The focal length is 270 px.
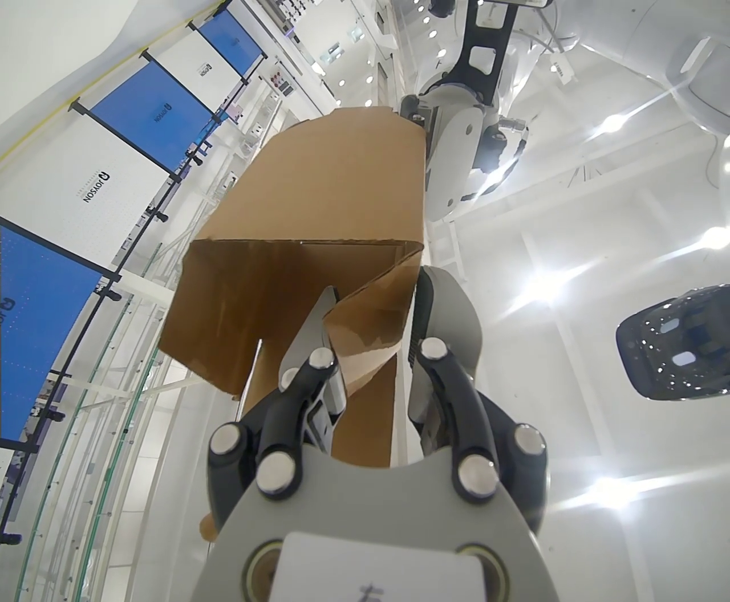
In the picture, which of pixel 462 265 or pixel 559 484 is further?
pixel 462 265

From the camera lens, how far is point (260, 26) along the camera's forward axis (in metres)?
4.256

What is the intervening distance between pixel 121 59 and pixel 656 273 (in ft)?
22.317

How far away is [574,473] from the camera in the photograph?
3.276 m

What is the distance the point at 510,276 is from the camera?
4272 millimetres

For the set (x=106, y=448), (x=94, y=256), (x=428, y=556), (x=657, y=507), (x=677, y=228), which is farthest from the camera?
(x=106, y=448)

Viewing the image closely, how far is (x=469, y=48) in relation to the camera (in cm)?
20.6

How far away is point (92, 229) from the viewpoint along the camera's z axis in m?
2.387

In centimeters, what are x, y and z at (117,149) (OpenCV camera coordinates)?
(-293.0, -155.3, 272.5)

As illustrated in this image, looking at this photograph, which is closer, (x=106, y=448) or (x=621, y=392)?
(x=621, y=392)

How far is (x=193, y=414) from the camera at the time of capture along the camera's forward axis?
4.574m

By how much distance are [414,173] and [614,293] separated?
4491 mm

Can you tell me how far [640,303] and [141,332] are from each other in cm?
735.9

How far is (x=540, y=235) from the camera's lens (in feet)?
13.698

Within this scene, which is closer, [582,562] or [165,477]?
[582,562]

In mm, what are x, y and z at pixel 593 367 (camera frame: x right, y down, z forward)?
(2676, 983, 3408)

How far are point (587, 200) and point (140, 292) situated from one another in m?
5.787

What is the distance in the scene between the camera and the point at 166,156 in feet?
10.410

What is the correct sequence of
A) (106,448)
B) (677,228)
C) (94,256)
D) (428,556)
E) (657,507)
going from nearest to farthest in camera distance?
(428,556)
(94,256)
(657,507)
(677,228)
(106,448)

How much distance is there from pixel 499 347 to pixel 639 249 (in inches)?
84.46

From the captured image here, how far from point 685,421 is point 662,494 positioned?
2.824 feet

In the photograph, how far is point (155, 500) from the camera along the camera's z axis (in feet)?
12.733

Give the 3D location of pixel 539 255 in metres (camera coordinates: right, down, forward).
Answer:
(2.392, -0.509, 4.115)
